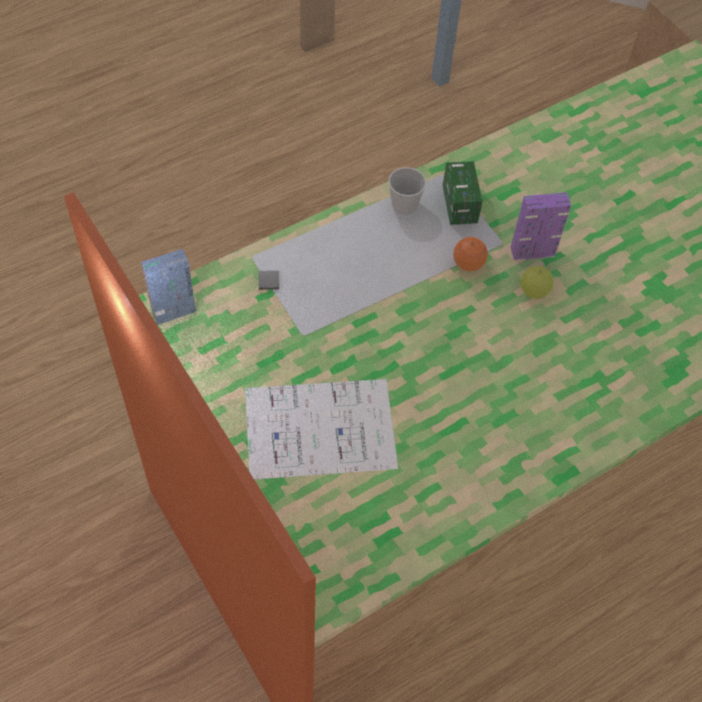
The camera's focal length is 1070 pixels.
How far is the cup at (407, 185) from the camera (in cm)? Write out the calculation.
Physical size ≈ 10.8 cm
Edges: (407, 167), (407, 214)
Size in the image = 214 − 167 = 47 px
Depth = focal length × physical size / size in the image = 1070 × 10.8 / 47 = 245.9 cm
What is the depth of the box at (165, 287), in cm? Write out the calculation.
Physical size ≈ 9.4 cm
Edges: (147, 291), (191, 282)
Size in the image = √((191 − 147)² + (291 − 282)²) = 45 px
Depth = focal length × physical size / size in the image = 1070 × 9.4 / 45 = 223.5 cm
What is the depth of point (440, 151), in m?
3.86
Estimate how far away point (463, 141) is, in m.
3.89
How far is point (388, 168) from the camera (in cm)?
380.5
